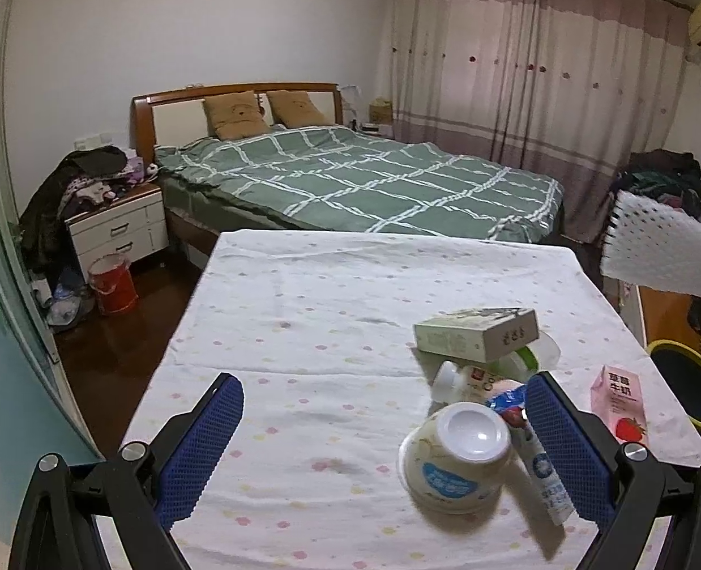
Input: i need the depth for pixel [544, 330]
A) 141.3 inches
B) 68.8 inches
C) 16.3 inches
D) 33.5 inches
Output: C) 16.3 inches
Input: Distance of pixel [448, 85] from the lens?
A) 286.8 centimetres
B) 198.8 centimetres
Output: A) 286.8 centimetres
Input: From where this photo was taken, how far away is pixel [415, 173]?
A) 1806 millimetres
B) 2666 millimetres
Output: A) 1806 millimetres
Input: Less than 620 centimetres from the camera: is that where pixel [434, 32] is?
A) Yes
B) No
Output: A) Yes
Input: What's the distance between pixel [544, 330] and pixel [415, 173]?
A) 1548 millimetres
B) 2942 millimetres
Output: A) 1548 millimetres
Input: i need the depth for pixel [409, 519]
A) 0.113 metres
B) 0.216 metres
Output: B) 0.216 metres
